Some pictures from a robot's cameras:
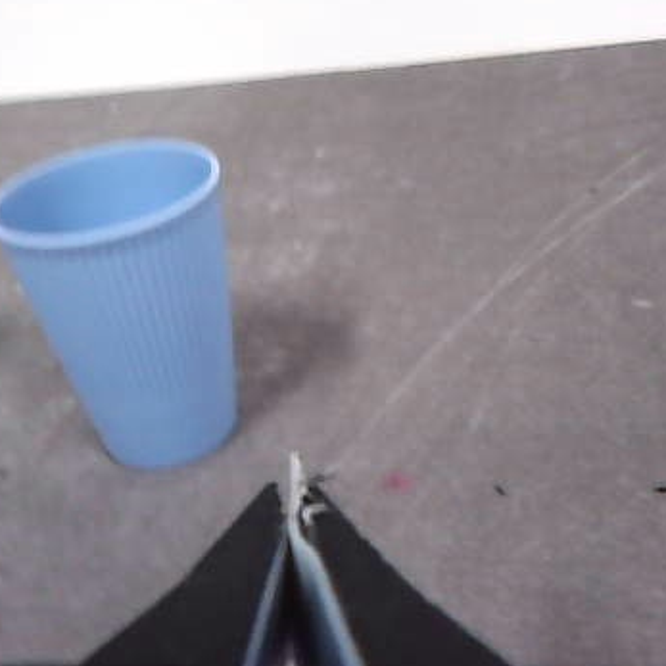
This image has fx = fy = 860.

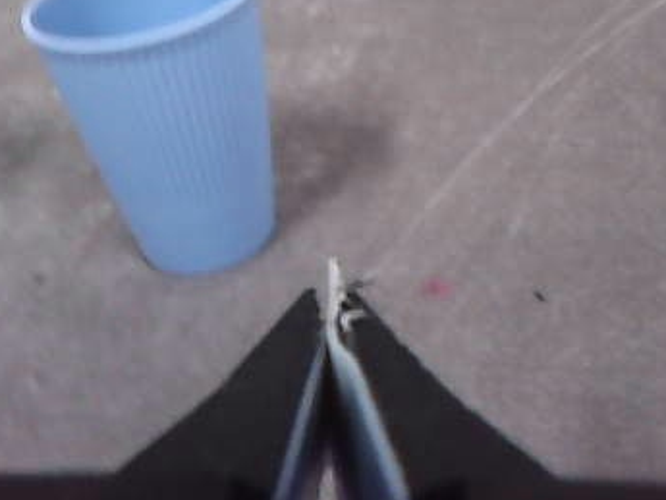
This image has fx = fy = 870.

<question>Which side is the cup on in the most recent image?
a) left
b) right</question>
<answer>a</answer>
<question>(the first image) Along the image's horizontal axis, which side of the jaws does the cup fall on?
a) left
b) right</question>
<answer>a</answer>
